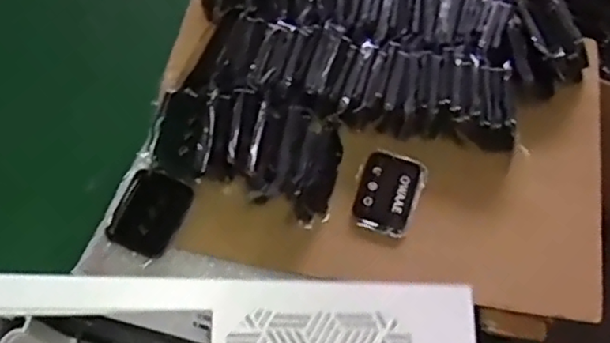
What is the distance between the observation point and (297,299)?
0.42m

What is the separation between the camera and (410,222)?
0.69 metres

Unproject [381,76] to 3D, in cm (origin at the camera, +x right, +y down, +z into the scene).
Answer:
(8.3, -10.4, 69.1)

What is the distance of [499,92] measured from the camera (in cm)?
68.3

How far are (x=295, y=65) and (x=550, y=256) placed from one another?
1.146 ft

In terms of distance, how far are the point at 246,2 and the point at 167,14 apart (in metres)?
0.18

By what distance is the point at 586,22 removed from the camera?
1216mm

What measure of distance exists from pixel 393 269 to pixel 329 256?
71 millimetres

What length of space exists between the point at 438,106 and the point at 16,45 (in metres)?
0.54

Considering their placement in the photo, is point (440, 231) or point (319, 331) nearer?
point (319, 331)

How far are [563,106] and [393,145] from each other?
0.20 m

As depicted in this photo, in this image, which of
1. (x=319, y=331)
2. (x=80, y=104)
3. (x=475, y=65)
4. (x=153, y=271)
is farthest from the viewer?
(x=80, y=104)

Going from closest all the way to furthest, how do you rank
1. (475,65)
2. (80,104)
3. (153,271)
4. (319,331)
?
1. (319,331)
2. (153,271)
3. (475,65)
4. (80,104)

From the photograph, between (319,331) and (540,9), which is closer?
(319,331)

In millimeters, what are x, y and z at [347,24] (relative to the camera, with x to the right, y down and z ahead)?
(47, -164, 710)

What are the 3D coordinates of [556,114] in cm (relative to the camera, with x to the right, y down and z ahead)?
(28.3, -6.4, 71.3)

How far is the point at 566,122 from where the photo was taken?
0.72 metres

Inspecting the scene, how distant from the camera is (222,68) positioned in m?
0.67

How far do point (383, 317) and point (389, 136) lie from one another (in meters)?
0.32

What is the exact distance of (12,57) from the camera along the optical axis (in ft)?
2.67

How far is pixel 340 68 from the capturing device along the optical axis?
68.8 centimetres

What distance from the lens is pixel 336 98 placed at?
673 mm

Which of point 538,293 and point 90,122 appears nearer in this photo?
point 538,293
